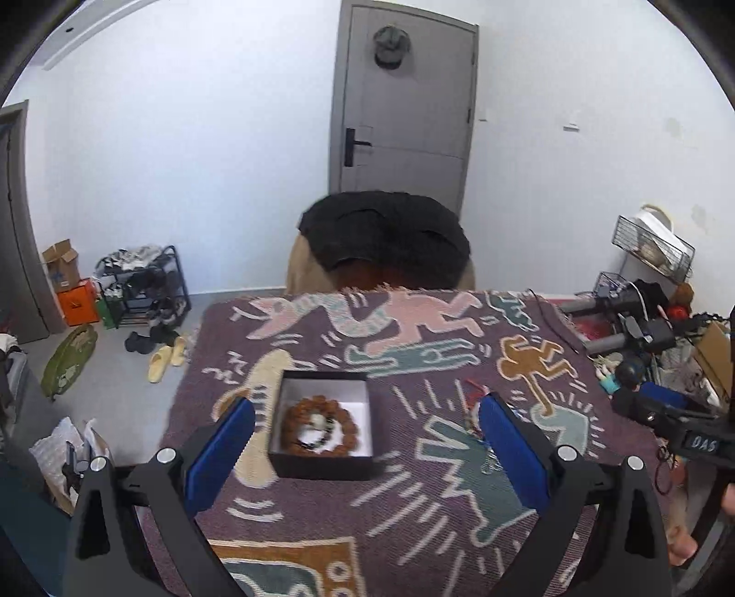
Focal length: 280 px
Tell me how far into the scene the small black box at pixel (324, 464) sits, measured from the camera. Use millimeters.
244 mm.

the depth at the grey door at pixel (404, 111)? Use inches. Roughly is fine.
53 in.

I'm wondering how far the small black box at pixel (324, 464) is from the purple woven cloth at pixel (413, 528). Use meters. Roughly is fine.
0.12 m.

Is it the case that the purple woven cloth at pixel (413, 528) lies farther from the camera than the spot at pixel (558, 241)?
No.

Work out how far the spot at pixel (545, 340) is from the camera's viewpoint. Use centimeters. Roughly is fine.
50 cm.

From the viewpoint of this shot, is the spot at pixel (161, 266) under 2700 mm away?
Yes.

